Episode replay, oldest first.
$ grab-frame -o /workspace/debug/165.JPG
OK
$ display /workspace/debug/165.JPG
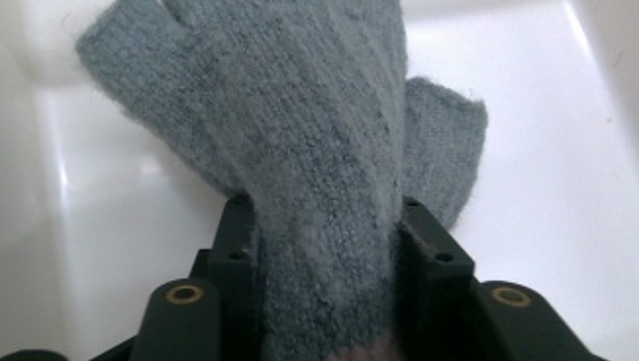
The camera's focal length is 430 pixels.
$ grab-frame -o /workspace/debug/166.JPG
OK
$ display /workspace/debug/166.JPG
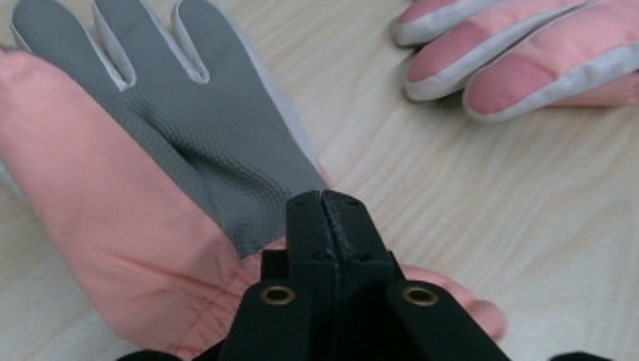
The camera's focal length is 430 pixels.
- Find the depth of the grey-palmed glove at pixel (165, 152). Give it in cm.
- Somewhere near 12.1 cm.
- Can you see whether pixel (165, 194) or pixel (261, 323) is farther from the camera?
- Pixel (165, 194) lies farther out.
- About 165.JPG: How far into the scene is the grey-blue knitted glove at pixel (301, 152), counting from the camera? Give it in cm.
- 8.4 cm from the camera.
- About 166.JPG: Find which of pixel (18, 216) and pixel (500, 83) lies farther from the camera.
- The farther one is pixel (500, 83).
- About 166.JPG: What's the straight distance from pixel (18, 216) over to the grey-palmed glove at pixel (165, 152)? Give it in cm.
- Somewhere around 7.6 cm.
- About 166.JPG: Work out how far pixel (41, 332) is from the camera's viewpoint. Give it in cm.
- 13.2 cm or so.
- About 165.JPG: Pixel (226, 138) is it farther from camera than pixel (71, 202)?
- No.
